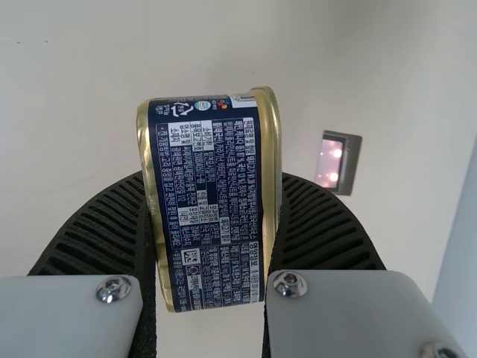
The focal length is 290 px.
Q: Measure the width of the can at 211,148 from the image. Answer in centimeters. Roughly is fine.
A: 4 centimeters
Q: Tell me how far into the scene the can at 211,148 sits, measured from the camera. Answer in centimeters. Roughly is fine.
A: It's 9 centimeters away.
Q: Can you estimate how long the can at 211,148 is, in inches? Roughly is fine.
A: My estimate is 3 inches.
